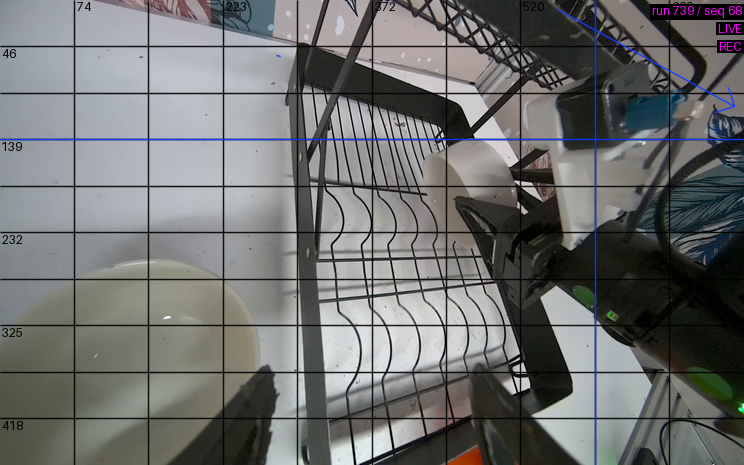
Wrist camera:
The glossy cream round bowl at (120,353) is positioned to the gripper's left.
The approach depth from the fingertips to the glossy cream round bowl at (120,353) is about 5.7 centimetres.
